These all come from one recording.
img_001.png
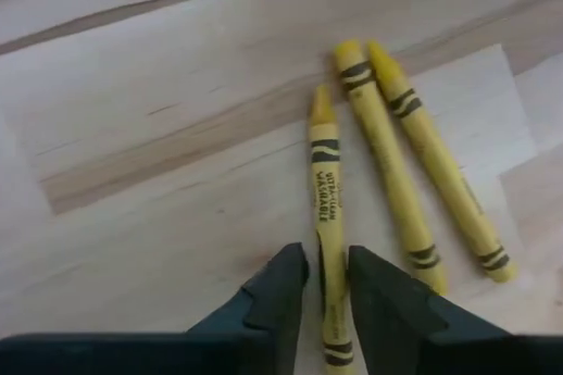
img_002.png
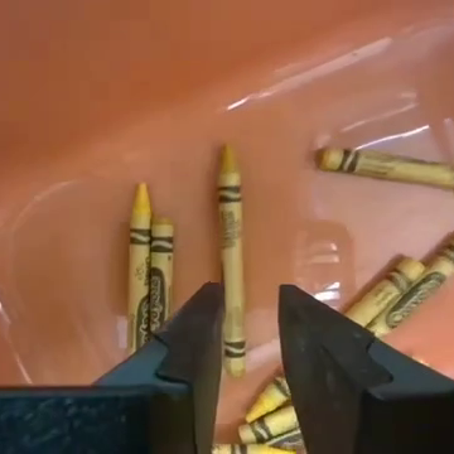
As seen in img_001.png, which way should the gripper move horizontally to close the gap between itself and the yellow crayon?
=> right
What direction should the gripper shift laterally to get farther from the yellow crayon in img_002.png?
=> left
